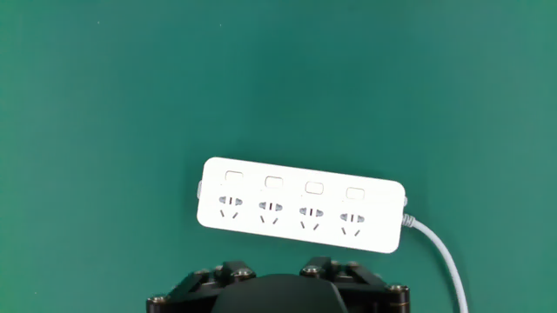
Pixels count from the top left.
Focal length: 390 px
1. Depth to the spot at (x=173, y=69), please.
0.443 metres
2. How far into the scene is the spot at (x=416, y=298), counting from the camera?
0.423 metres
3. dist the spot at (x=305, y=209) to the spot at (x=508, y=82)?
0.257 metres
4. Give the depth of the spot at (x=508, y=82) relative to the camera.
0.421 metres
5. Estimate how far from the lens the spot at (x=510, y=144) is.
0.420 metres
